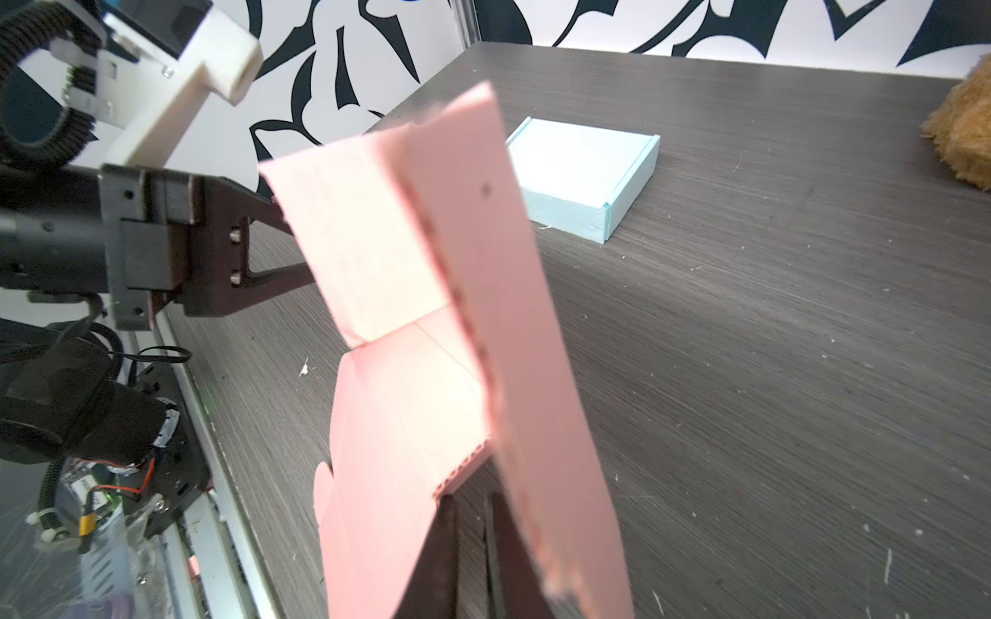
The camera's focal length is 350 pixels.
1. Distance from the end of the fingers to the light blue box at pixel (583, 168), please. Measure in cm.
32.8 centimeters
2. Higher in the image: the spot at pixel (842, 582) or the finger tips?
the finger tips
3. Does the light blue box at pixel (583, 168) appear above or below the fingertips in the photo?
above
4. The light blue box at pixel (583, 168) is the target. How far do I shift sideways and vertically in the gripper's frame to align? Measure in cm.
right by 11.3 centimeters, up by 5.2 centimeters
